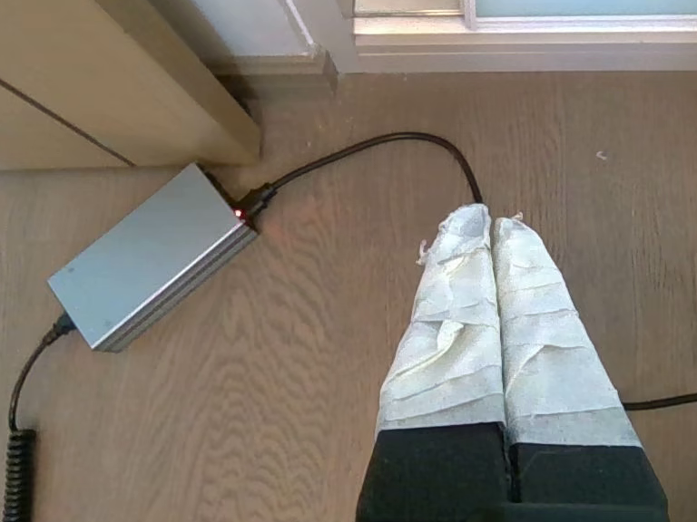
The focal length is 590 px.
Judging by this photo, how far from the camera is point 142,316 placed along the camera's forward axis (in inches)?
28.10

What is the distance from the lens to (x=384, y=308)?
0.694 meters

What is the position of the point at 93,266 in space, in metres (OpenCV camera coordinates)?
(-0.287, 0.006, 0.721)

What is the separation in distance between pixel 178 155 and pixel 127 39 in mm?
251

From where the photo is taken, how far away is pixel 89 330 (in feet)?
2.300

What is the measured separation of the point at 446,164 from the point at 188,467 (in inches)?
18.20

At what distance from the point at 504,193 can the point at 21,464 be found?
0.641 meters

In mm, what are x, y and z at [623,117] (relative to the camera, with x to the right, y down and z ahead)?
(335, -176, 682)

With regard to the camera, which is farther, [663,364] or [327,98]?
[327,98]

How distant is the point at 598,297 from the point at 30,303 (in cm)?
69.0

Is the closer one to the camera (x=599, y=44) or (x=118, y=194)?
(x=599, y=44)

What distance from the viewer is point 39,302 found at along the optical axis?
790 mm

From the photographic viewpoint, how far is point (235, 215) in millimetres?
690

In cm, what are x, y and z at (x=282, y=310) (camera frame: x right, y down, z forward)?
(-7.6, 5.8, 72.0)

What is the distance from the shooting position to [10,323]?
2.598 ft

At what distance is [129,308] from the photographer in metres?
0.697

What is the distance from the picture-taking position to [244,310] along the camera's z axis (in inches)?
28.75

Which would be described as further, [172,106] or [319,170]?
[319,170]

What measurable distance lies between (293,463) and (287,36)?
0.477m

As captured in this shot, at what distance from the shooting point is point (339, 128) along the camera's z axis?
757mm

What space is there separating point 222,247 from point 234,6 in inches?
10.28
